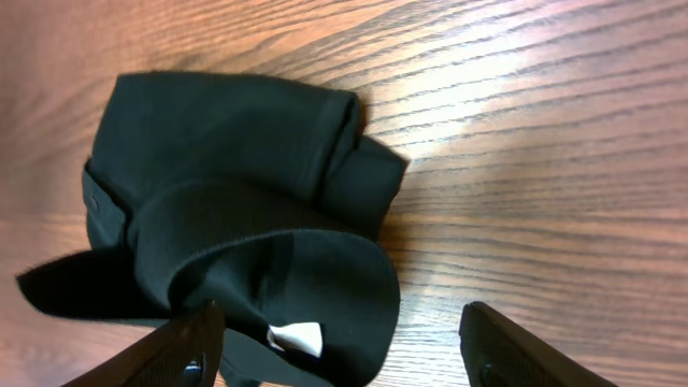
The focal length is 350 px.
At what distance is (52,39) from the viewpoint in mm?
304

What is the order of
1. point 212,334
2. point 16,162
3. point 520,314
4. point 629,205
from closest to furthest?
point 212,334 → point 629,205 → point 520,314 → point 16,162

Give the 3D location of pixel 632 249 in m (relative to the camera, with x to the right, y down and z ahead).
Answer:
(0.147, 0.029, 0.174)

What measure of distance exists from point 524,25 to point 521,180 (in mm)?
79

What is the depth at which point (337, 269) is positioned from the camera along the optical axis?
177mm

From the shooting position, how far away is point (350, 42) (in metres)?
0.21

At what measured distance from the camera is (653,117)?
0.16 meters

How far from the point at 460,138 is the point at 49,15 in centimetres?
35.8

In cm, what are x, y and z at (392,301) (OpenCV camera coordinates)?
(2.5, 5.3, 17.0)

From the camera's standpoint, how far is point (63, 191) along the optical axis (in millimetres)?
339

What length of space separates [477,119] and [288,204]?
11.1 cm

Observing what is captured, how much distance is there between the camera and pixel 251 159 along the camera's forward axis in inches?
8.09

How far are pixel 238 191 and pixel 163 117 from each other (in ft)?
0.29

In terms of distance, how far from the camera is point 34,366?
0.43 meters

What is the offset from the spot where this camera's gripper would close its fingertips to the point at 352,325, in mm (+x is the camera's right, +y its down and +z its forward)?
(6, 34, 85)

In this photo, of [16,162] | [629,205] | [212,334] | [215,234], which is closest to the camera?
[212,334]

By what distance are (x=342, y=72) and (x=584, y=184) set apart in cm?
14.6

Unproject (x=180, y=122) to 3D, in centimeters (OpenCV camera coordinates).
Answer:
(-10.3, -4.5, 22.2)

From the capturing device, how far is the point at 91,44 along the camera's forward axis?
0.29 m

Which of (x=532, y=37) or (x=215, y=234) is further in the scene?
(x=532, y=37)

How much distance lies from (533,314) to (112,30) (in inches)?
14.29

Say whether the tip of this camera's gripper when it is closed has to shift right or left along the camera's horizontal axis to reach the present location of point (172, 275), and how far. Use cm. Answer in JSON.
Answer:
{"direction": "left", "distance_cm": 7.3}

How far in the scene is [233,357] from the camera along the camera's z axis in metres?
0.20

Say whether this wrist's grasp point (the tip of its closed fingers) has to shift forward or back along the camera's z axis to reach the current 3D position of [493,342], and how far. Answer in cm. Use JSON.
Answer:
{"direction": "back", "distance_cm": 1.9}

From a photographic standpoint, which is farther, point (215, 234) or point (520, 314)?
point (520, 314)

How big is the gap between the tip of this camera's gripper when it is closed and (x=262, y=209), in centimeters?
8.3

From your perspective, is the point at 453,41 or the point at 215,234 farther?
the point at 453,41
